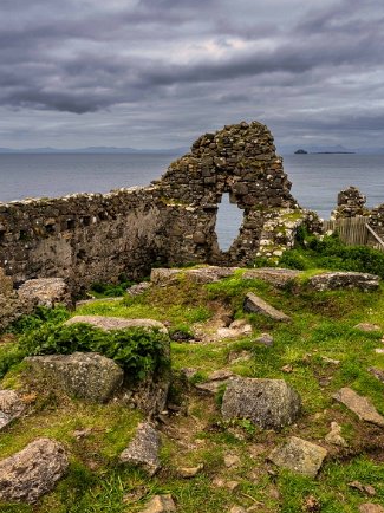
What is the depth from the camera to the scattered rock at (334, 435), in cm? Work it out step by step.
Edges: (336, 421), (336, 446)
Actual span across the view: about 32.2 cm
Apparent span = 446 - 421 = 25 px
Focal length: about 510 px
Distance from the camera = focal length * actual span / apparent span = 510 * 32.2 / 25 = 656.9 cm
